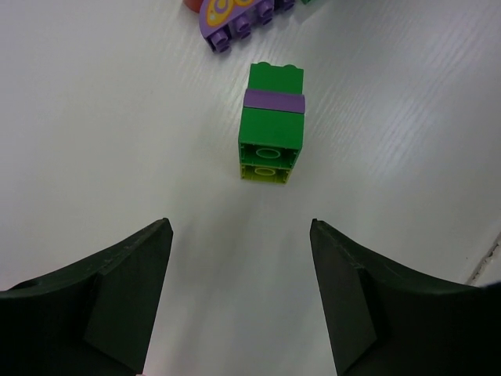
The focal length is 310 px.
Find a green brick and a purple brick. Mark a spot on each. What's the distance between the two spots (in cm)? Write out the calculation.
Green brick: at (268, 77), depth: about 17.4 cm
Purple brick: at (261, 99), depth: about 15.7 cm
Offset in the image plane: about 1.8 cm
Depth offset = 17.4 - 15.7 = 1.7 cm
Distance = sqrt(offset in the image plane^2 + depth offset^2) = sqrt(1.8^2 + 1.7^2) = 2.5 cm
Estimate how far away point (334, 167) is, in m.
0.215
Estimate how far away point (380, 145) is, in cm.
21.1
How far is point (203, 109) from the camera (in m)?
0.211
